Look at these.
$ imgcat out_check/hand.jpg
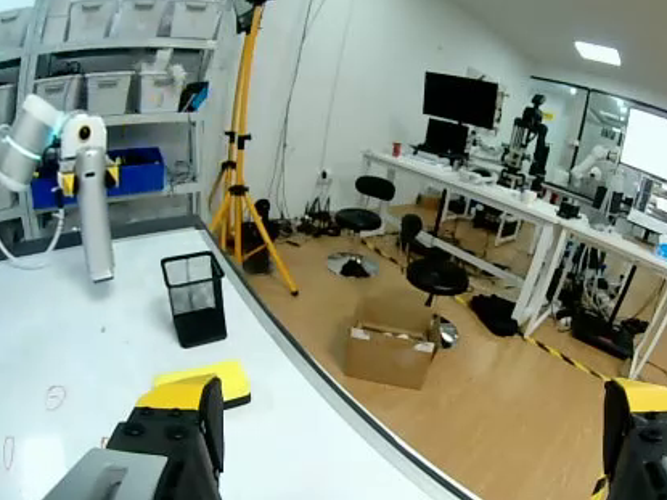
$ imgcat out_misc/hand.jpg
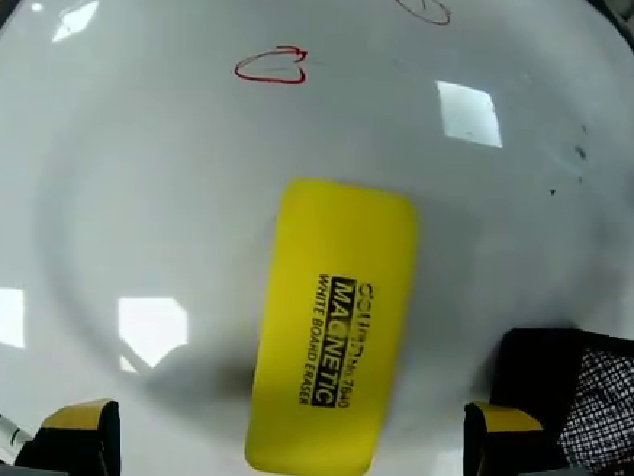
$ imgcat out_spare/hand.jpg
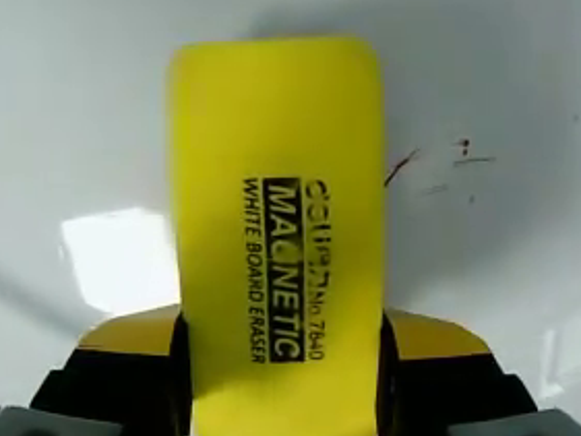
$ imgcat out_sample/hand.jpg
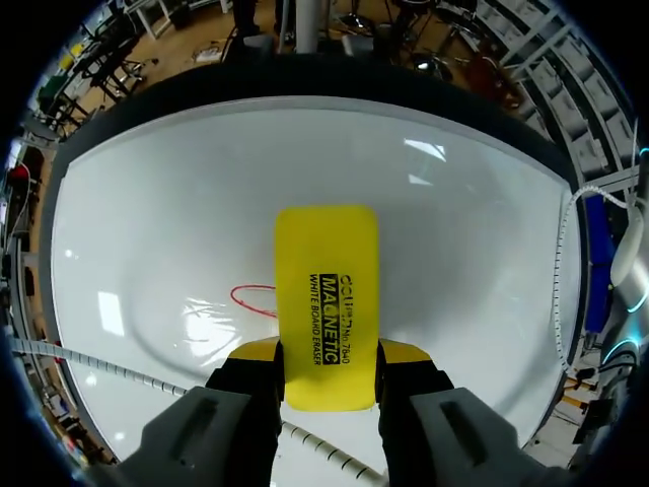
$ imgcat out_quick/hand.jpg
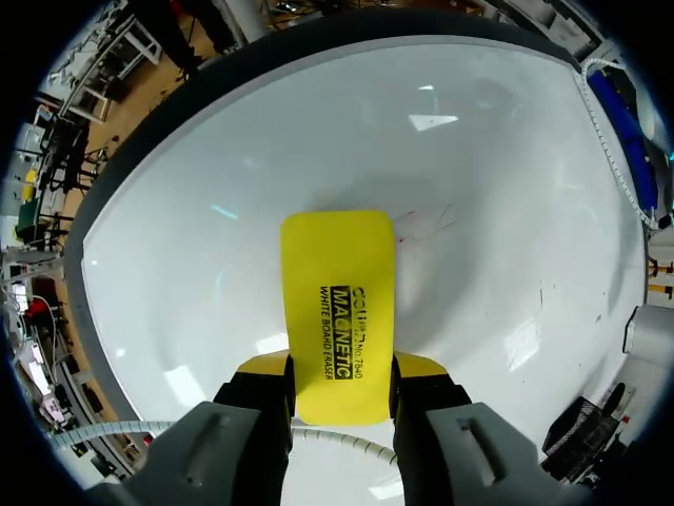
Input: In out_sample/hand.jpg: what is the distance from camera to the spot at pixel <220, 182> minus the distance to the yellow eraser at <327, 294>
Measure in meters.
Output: 0.04 metres.
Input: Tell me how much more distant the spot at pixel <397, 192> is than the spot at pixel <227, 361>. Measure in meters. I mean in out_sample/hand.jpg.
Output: 0.07 metres.
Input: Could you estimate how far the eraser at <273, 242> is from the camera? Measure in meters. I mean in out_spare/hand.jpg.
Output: 0.09 metres.
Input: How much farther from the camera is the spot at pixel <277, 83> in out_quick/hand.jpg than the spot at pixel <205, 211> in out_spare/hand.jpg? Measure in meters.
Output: 0.03 metres.
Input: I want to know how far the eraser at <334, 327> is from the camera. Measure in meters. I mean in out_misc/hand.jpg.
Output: 0.10 metres.
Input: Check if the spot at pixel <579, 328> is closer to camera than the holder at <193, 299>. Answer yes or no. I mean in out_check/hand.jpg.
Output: No.
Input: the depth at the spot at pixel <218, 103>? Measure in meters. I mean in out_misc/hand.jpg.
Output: 0.14 metres.
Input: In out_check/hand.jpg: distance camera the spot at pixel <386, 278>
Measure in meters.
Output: 2.28 metres.
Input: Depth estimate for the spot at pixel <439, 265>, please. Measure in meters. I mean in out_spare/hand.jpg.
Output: 0.15 metres.
